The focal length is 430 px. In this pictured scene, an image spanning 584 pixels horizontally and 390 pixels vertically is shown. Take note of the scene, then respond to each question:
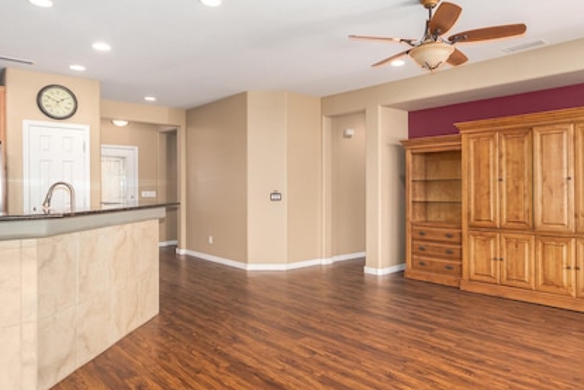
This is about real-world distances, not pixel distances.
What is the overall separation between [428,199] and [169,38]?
4097 mm

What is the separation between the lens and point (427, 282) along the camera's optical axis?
231 inches

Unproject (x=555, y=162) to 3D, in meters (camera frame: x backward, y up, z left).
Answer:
(-4.48, 0.35, -2.87)

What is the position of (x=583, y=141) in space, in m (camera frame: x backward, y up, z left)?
(-4.26, 0.56, -3.05)

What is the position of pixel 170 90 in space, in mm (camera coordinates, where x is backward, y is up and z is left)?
(-6782, 1608, 1828)

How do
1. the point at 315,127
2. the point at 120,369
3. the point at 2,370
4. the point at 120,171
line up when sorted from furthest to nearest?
the point at 120,171 → the point at 315,127 → the point at 120,369 → the point at 2,370

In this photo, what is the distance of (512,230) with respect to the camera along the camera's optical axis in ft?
15.9

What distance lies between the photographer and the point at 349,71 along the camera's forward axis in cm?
546

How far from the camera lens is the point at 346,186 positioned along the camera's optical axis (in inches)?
299

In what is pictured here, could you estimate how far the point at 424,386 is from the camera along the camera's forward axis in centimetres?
277

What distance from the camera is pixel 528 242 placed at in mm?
4720

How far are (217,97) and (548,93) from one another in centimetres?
491

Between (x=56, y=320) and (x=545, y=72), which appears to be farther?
(x=545, y=72)

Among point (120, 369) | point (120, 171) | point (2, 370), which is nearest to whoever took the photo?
point (2, 370)

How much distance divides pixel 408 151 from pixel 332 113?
149 cm

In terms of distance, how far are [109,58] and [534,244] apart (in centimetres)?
528

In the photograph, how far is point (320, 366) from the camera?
10.3 feet

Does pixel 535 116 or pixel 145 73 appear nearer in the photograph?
pixel 535 116

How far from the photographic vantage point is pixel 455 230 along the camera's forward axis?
5575 millimetres

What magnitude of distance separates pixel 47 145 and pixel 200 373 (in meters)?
4.24

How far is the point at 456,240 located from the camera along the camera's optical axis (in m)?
5.56

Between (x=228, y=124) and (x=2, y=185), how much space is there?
3.13 metres

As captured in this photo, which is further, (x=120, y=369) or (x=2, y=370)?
(x=120, y=369)
